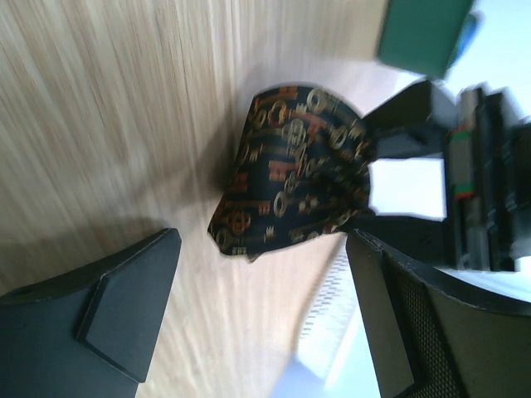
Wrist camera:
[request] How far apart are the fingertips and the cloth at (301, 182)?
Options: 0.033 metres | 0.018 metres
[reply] 0.033 metres
